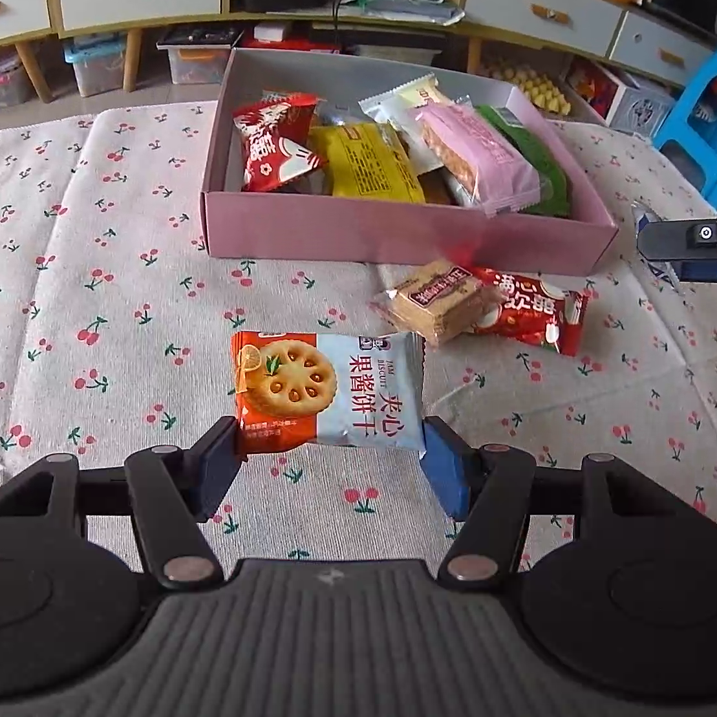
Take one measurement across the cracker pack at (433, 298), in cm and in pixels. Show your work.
Actual size ≈ 4.0 cm
Endpoints: (408, 275), (467, 330)
Size in pixels = √((467 − 408)² + (330 − 275)²) = 81 px
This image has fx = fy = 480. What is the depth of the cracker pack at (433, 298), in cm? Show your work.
Distance = focal length × actual size ÷ size in pixels = 480 × 4.0 ÷ 81 = 23.7 cm
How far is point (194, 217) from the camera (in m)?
0.277
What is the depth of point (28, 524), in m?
0.061
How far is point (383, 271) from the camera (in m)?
0.268
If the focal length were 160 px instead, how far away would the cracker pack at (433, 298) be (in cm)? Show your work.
Distance = focal length × actual size ÷ size in pixels = 160 × 4.0 ÷ 81 = 7.9 cm
